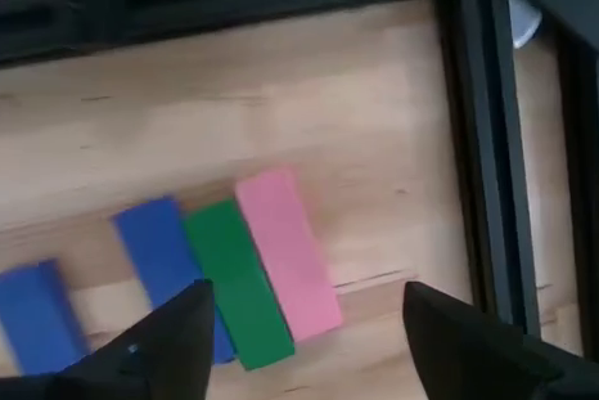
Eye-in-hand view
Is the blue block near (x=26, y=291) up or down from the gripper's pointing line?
Down.

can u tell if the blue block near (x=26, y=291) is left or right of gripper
Left.

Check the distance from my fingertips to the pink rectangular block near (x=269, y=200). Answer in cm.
8.3 centimetres.

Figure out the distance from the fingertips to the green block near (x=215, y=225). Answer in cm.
8.2 centimetres.

